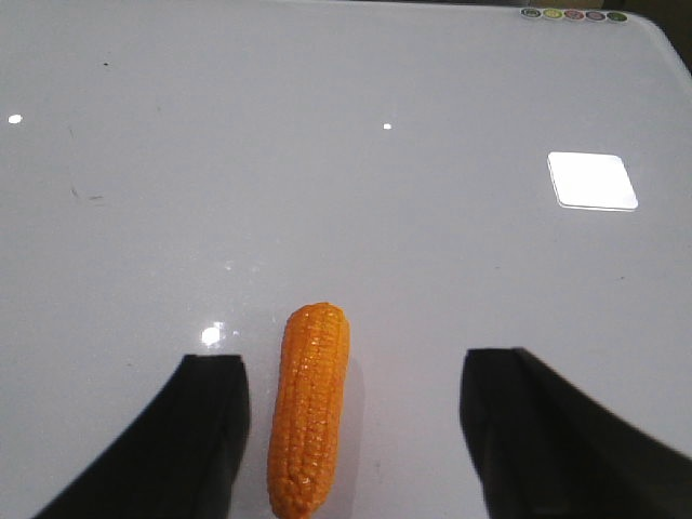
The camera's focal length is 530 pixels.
Tell me how much more distant point [434, 116] is than point [388, 308]. In cm, please. No need to be exact. Answer in a sentence. Answer: Point [434, 116] is more remote from the camera than point [388, 308] by 16 cm.
Estimate the camera's range to point [348, 319]. In cm, please. No need to be exact. Answer in a sentence. Answer: The scene depth at point [348, 319] is 40 cm.
Ranking point [105, 150] and point [431, 287] by distance from the camera, which comes out farther? Answer in a sentence. Answer: Of the pair point [105, 150] and point [431, 287], the one farther out is point [105, 150].
If you measured from the camera, how much farther would point [96, 48] be than point [493, 155]? In cm, please. No need to be exact. Answer in a sentence. Answer: Seen from the camera, point [96, 48] lies further off than point [493, 155] by about 11 cm.
Please give distance of point [348, 319] from point [431, 287]. In cm, please. No need to be exact. Answer in a sentence. Answer: The real-world distance between point [348, 319] and point [431, 287] is approximately 7 cm.
